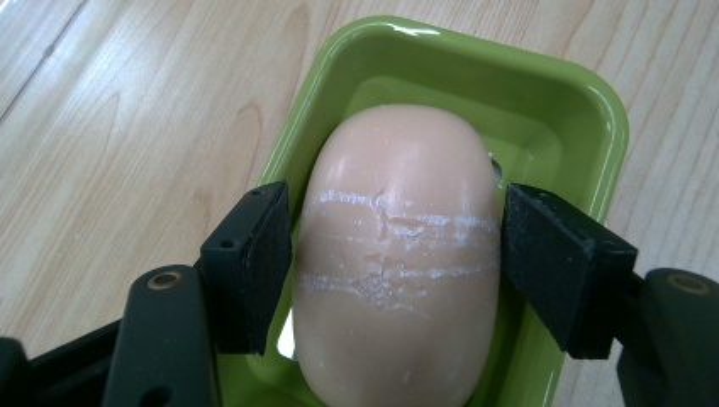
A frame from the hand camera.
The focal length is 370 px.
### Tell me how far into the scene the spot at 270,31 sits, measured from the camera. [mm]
165

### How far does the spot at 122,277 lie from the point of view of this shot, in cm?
14.8

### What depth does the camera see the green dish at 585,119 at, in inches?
4.1

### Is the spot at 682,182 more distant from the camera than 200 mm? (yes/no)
No.

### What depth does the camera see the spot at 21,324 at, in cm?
14.9

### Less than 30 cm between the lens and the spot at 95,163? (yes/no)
Yes.

